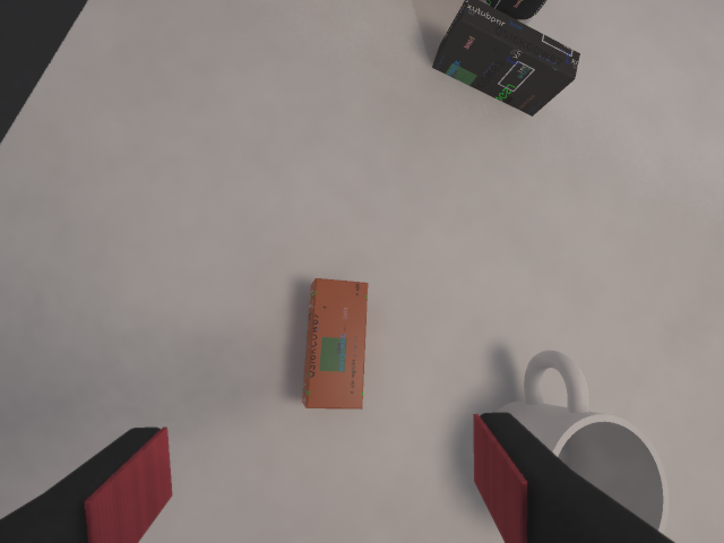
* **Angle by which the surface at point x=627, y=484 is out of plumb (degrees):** 1
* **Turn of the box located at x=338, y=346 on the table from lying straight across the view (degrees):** 87
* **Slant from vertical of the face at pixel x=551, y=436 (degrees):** 1
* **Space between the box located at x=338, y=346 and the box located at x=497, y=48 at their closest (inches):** 6.9
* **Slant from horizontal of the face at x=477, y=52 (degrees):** 90
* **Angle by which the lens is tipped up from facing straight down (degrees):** 17
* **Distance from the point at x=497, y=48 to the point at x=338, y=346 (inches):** 8.6
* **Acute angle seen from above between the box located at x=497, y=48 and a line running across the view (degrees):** 18
